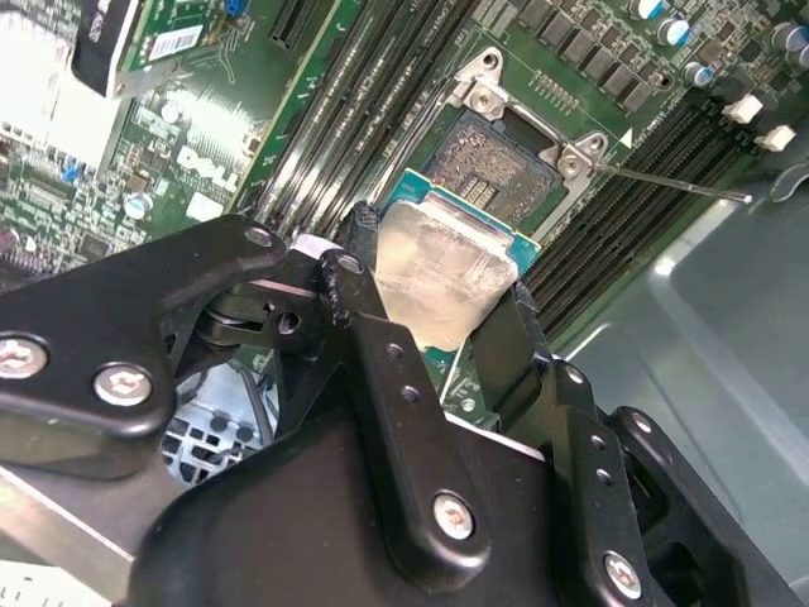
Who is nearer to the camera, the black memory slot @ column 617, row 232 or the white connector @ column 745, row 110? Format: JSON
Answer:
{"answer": "white connector"}
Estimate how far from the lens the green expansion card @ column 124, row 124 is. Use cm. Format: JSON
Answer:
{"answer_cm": 19.7}
